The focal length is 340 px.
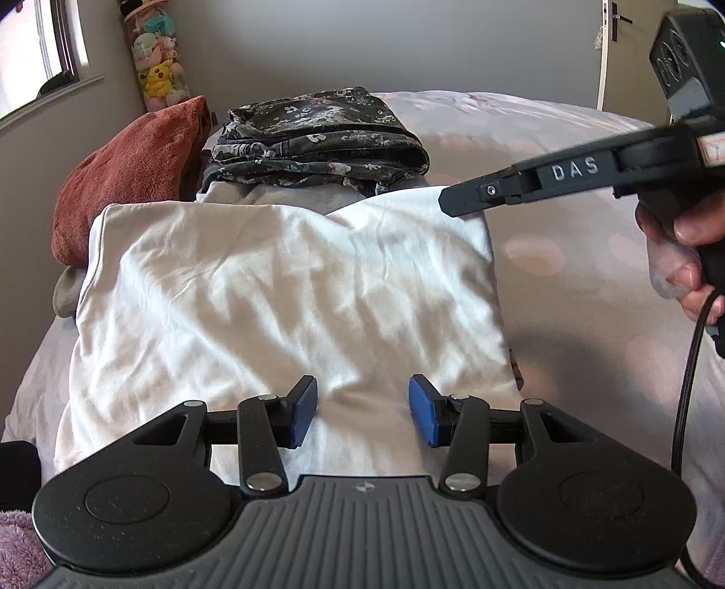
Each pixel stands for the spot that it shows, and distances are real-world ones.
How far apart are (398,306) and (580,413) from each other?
17.4cm

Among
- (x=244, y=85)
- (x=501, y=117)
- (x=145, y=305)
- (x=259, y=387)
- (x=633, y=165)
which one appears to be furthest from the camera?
(x=244, y=85)

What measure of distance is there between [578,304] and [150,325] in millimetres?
363

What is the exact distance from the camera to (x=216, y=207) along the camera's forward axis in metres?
0.236

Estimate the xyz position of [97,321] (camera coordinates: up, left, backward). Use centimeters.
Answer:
(-1.5, 20.2, -19.6)

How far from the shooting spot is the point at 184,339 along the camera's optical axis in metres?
0.176

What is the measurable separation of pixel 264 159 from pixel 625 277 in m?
0.409

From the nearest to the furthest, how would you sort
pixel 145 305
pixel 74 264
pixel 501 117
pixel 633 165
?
pixel 633 165
pixel 145 305
pixel 74 264
pixel 501 117

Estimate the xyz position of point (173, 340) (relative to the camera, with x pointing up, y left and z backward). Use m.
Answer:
(-0.023, 0.114, -0.178)

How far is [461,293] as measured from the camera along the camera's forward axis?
0.570ft

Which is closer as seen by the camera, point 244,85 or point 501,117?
point 501,117

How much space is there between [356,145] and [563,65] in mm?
1919

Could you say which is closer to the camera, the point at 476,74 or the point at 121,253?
the point at 121,253

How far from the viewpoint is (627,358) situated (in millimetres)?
233

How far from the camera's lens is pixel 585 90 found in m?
1.353

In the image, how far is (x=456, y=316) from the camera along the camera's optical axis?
0.568ft

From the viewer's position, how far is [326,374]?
0.155 meters

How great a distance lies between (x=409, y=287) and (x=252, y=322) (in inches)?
3.47

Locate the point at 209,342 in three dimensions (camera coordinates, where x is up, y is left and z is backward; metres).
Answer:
(-0.022, 0.084, -0.169)

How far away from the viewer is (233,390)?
15.3cm

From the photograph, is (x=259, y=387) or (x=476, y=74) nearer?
(x=259, y=387)

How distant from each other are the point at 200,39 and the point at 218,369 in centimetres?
202.5

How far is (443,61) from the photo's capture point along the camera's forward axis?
4.670 ft
